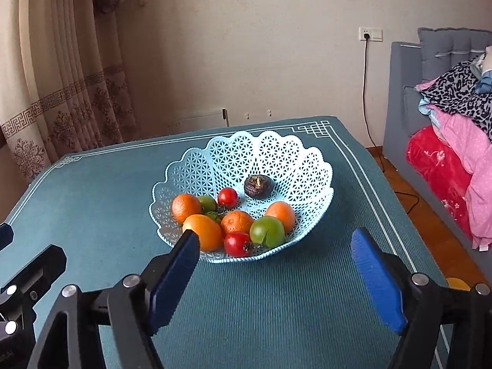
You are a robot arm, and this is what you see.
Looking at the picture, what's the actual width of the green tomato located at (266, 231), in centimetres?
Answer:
3 cm
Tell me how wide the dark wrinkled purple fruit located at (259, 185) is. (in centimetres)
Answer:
4 cm
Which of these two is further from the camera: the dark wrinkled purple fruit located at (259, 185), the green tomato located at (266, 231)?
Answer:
the dark wrinkled purple fruit
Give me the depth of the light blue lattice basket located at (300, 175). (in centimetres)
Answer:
32 cm
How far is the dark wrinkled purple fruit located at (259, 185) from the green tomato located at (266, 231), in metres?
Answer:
0.10 m
